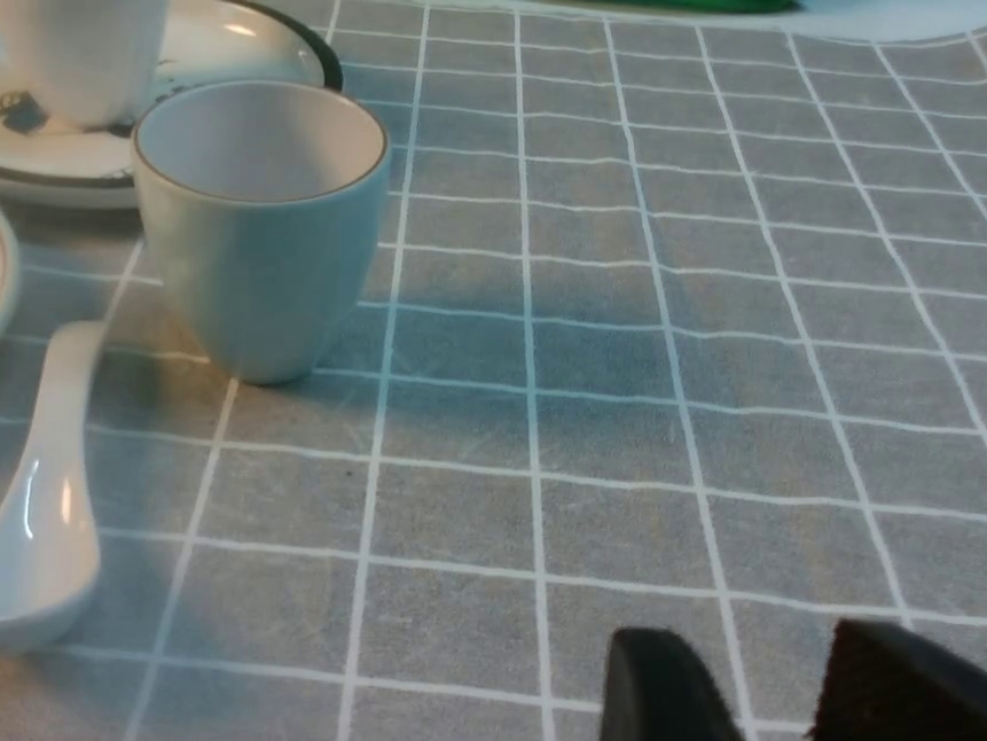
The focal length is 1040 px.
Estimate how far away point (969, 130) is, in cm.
49.9
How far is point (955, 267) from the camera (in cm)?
41.1
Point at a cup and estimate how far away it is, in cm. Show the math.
Location: (258, 150)
Opposite edges: (260, 80), (260, 383)
Size in the image = 383 - 80 = 303 px
True size ≈ 9.5 cm
Distance = focal length × true size / size in the image = 1040 × 9.5 / 303 = 32.6 cm
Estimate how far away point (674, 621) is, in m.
0.278
